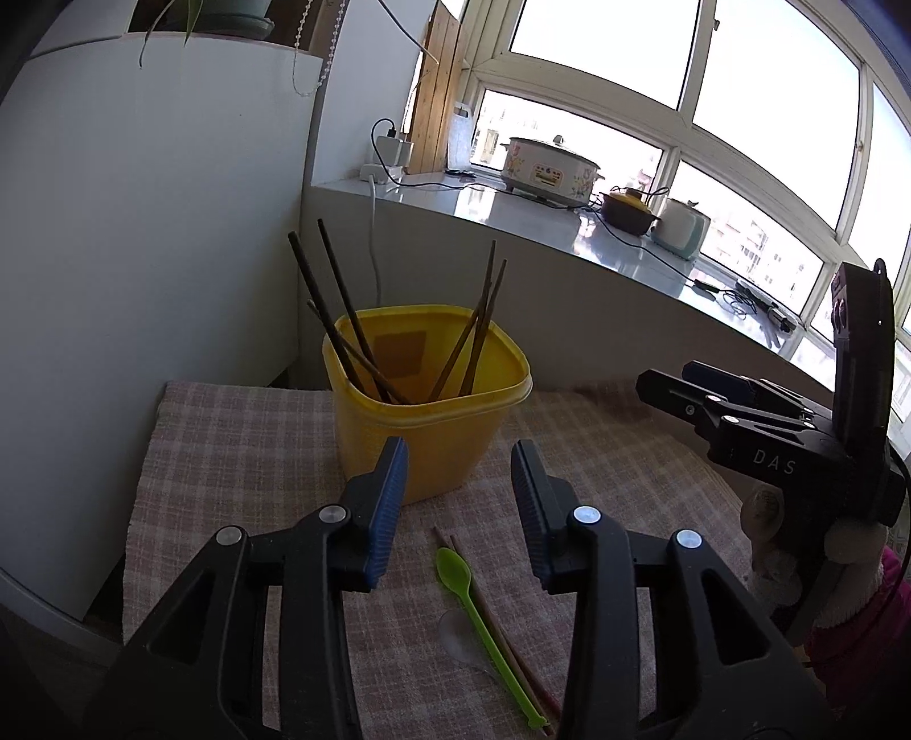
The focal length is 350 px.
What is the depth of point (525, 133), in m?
0.97
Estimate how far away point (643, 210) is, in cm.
80.1
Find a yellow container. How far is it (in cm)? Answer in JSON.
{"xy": [447, 435], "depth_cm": 23.0}
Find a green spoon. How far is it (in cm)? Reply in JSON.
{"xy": [454, 571], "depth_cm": 24.2}
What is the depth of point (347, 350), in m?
0.24
